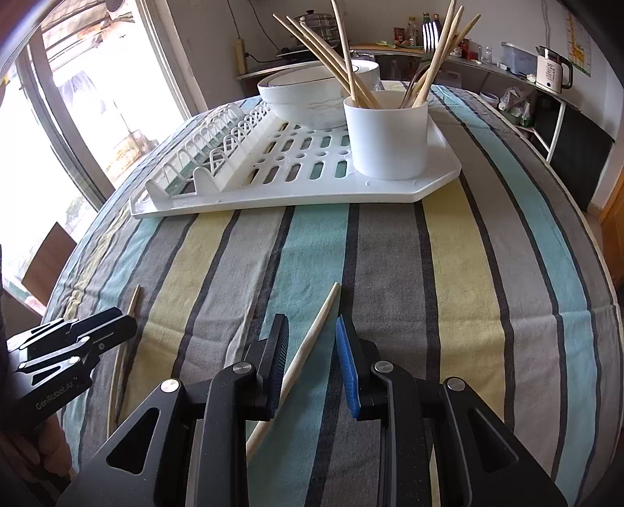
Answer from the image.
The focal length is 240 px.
<question>How much distance lies between the spot at <121, 261> and the spot at <124, 338>, point to point (inches)?</question>
<answer>4.7</answer>
<question>Say whether the spot at <215, 159> is located less than 18 inches from the camera that shot this.</question>
<answer>yes</answer>
<question>The spot at <121, 261> vs the spot at <443, 113>, which is nearer the lens?</question>
<answer>spot at <121, 261></answer>
<question>What's the additional depth of the spot at <355, 165> compared with the spot at <271, 356> (inches)?</question>
<answer>4.3</answer>
<question>What is the distance between the camera and the spot at <336, 404> (inches)?</question>
<answer>4.1</answer>
<question>please estimate depth for the spot at <124, 338>
In inches, please.</question>
<answer>5.3</answer>
<question>What is the true 3D distance from the spot at <355, 165> to the spot at <336, 404> (inches)?</question>
<answer>7.0</answer>
